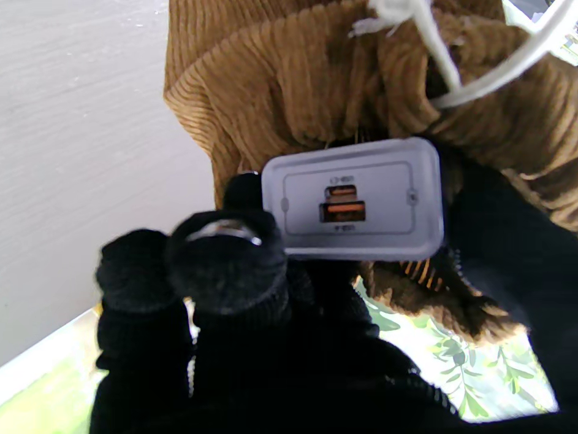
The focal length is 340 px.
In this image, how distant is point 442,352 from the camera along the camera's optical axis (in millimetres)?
565

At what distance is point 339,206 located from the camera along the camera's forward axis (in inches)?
3.16

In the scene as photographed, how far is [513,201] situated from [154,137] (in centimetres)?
29.0

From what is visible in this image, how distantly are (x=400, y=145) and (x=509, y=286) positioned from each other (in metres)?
0.035

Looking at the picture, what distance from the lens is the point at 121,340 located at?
8.6cm

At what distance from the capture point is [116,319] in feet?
0.280

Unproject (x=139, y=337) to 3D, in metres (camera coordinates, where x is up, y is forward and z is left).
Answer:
(-0.031, 0.086, 0.038)

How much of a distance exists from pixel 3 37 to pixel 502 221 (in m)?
0.229

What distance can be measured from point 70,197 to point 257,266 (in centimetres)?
28.1

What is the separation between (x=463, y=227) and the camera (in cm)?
7.2

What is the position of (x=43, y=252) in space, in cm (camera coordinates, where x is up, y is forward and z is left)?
(-3.2, 30.9, 22.5)

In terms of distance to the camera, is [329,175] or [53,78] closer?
[329,175]

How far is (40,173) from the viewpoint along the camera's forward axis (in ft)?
0.795

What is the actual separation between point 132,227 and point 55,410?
9.40 inches

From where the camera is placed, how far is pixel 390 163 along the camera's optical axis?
0.072 meters

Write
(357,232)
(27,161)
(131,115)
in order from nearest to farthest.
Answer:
(357,232), (27,161), (131,115)

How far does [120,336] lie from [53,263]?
0.308m

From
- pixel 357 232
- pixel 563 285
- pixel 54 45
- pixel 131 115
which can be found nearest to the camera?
pixel 563 285

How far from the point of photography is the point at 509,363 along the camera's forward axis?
58.9cm

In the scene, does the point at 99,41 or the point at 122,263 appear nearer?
the point at 122,263

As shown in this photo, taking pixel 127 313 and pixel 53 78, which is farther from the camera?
pixel 53 78

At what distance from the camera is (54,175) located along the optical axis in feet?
0.829

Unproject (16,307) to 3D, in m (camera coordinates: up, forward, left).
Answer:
(-0.092, 0.344, 0.278)
